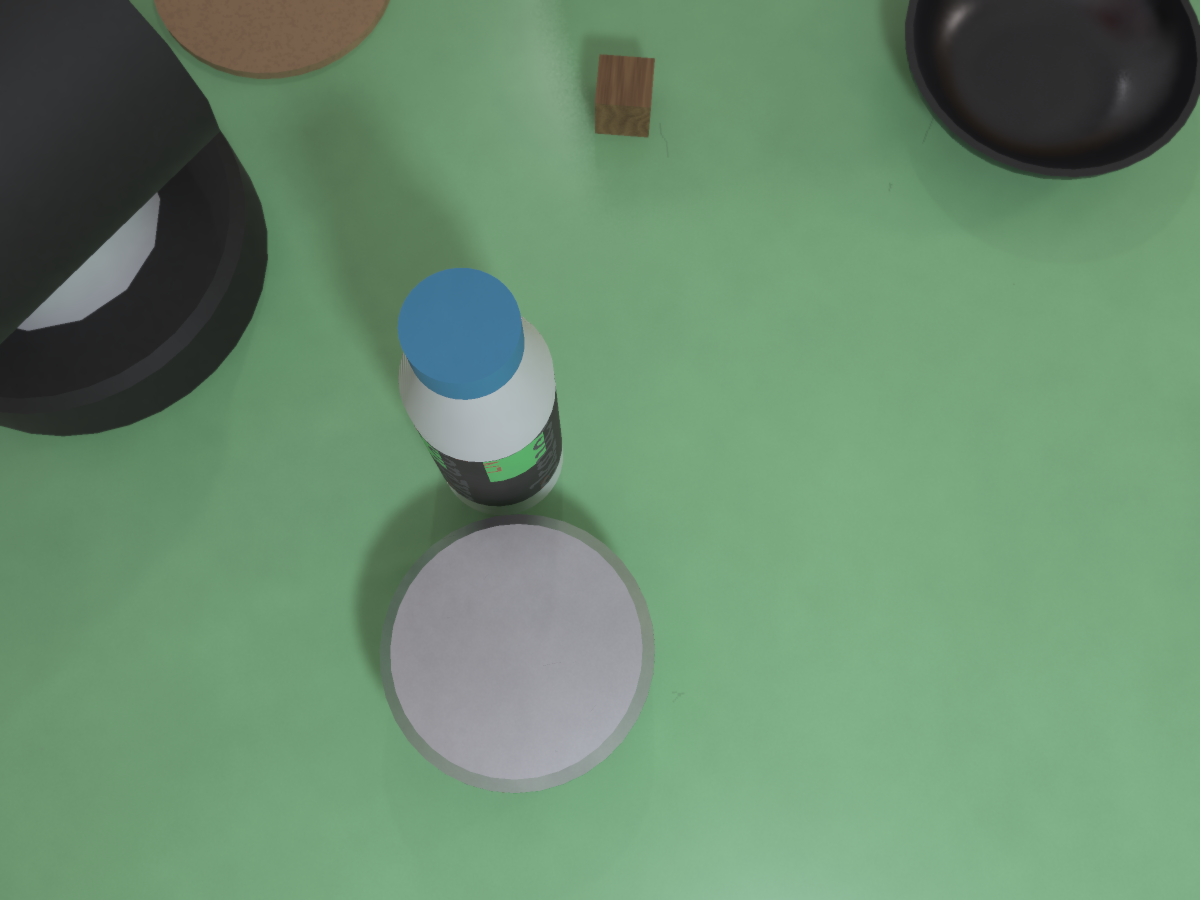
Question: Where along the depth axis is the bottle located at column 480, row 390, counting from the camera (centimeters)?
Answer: 27.2

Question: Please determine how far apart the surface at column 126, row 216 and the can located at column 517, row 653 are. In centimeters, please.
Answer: 17.6

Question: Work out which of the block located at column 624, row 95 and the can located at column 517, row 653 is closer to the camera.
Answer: can

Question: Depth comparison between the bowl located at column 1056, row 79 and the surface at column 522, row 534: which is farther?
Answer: bowl located at column 1056, row 79

